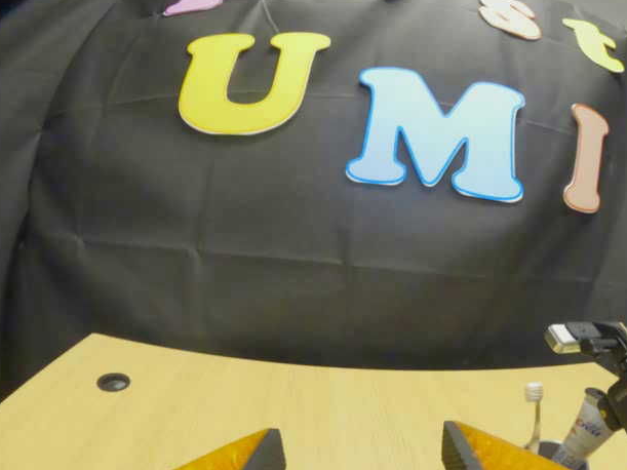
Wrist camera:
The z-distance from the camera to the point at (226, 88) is 648 millimetres.
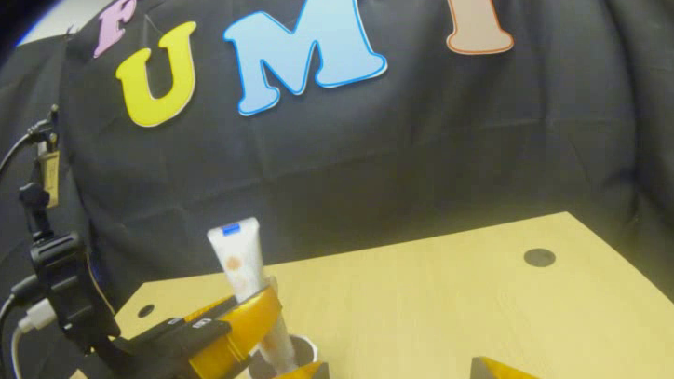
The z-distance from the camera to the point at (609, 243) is 516 millimetres.
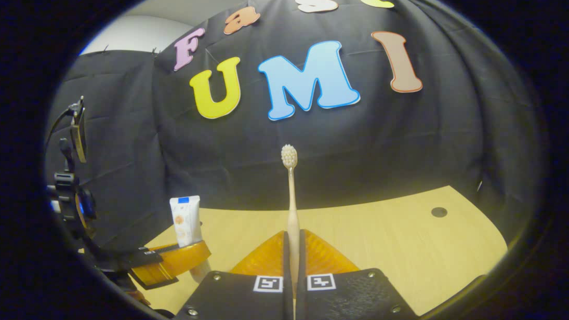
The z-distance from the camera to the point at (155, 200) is 728 millimetres.
